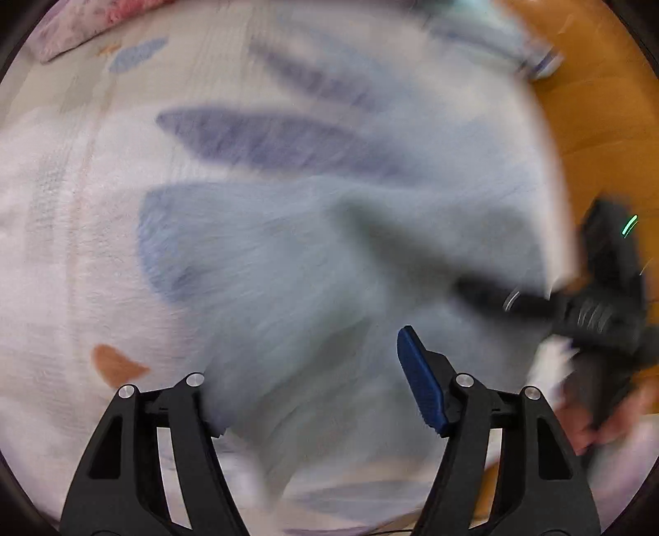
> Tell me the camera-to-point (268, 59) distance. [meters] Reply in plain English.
Roughly 0.183 meters from the viewpoint.
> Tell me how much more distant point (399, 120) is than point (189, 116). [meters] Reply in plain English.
Depth difference is 0.074 meters.
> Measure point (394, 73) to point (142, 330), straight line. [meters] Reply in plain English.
Around 0.366 meters.
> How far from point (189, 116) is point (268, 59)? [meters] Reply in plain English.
About 0.102 meters, straight-line.
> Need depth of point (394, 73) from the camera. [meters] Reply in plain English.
The depth is 0.237 meters.
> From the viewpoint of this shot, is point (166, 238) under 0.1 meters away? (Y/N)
N
